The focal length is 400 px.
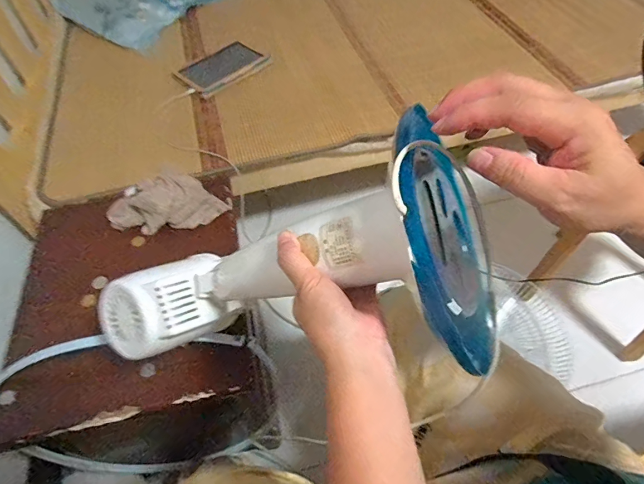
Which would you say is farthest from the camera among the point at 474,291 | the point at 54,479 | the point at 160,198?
the point at 54,479

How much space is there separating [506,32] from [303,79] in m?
0.603

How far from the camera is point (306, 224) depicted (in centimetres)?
33.3

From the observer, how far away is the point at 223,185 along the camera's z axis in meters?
0.716

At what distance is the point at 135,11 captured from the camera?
1.277m

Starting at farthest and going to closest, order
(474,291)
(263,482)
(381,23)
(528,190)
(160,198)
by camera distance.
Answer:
(381,23) > (160,198) > (263,482) > (474,291) > (528,190)

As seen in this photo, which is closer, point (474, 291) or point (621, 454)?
point (474, 291)

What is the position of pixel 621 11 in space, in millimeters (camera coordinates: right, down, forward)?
(893, -687, 1199)

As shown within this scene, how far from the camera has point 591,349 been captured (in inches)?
39.39

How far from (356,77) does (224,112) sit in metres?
0.369

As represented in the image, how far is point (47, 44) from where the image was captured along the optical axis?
1.195m

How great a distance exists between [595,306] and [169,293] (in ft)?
3.532

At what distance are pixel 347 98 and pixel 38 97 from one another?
819mm

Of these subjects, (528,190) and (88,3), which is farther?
(88,3)

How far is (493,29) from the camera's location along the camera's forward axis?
1.171 metres

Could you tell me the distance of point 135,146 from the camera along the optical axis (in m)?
0.974

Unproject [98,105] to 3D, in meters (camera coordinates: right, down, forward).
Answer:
(-0.606, -0.370, 1.092)

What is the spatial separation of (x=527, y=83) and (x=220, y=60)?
3.617 feet

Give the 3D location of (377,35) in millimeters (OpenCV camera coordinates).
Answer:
(172, -636, 1237)

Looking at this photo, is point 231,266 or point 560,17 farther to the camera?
point 560,17

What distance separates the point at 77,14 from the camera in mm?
1240

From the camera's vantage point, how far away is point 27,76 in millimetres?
1083

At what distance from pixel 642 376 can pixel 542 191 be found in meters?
1.074
